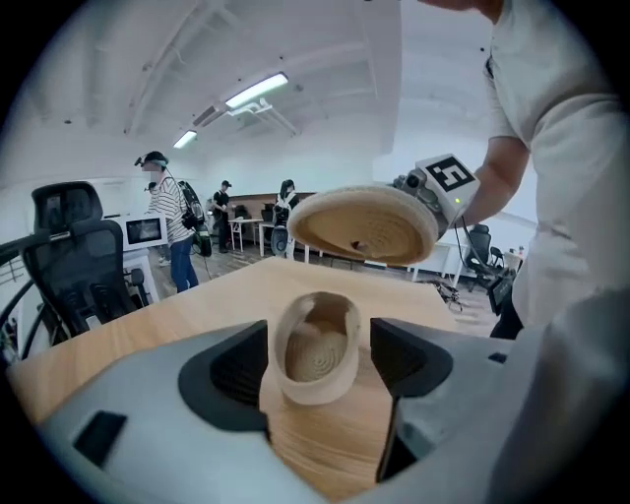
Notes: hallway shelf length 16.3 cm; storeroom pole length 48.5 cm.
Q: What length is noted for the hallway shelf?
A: 16.3 cm
Q: Measure the worktop located at [196, 305] to pixel [275, 114], straight line. Answer in centimeters. Roughly is fine.
A: approximately 316 cm
Q: What's the distance from my viewpoint to pixel [382, 189]? Answer in centimeters. Roughly is fine.
A: approximately 9 cm
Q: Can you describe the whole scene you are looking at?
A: A gripper's jaws are on either side of a small beige container on a wooden table, while a person on the right has a device with a black-and-white marker next to a round, tan object. Behind the table is a bright room with white walls, ceiling lights, desks and office chairs. A few other people are standing in the background, one of them in a striped top.
Q: Give me the range from the camera to pixel [317, 287]. Answer in centimeters. Roughly is fine.
A: approximately 51 cm
Q: Of pixel [203, 268] and the worktop located at [196, 305], which sits deeper in the scene?
A: pixel [203, 268]
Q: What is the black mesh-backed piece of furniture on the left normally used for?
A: It is an office chair, normally used for sitting at a desk.
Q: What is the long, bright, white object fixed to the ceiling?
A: A ceiling light.
